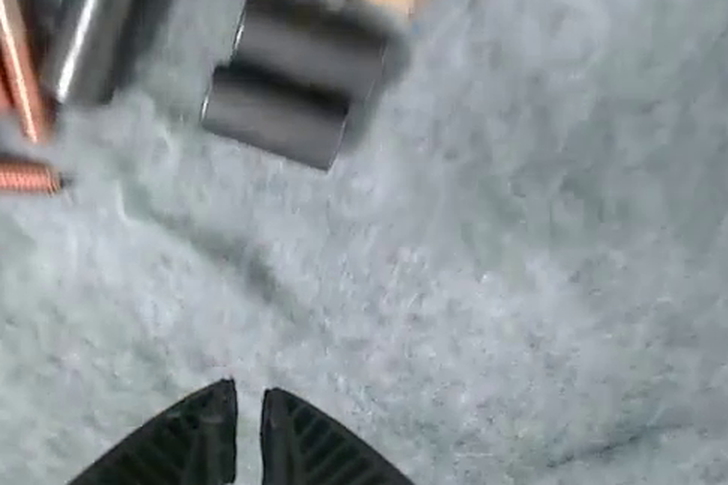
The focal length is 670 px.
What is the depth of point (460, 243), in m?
0.187
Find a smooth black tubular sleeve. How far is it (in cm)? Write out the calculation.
Location: (81, 63)
Opposite edges: (58, 18), (123, 39)
Apparent span = √((123 − 58)² + (39 − 18)²) = 68 px
Physical span ≈ 1.5 cm
Distance from the camera = focal length × physical span / apparent span = 670 × 1.5 / 68 = 14.8 cm
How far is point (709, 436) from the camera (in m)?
0.211
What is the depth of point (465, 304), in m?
0.194
